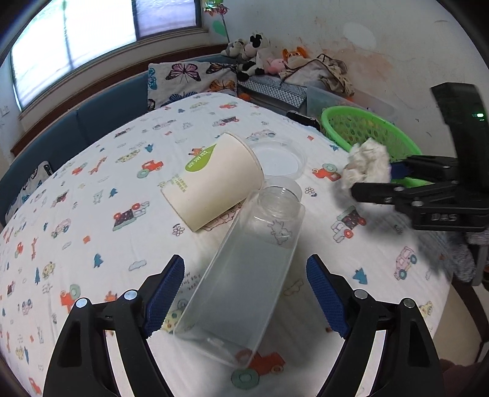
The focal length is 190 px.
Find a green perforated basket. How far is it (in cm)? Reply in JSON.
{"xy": [348, 126], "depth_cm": 40.3}
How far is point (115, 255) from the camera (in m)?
0.170
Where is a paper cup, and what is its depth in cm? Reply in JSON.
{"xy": [225, 173], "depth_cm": 15.8}
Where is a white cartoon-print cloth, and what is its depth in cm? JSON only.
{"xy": [99, 228], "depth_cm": 19.3}
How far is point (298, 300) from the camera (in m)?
0.143
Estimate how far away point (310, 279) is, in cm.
10.7
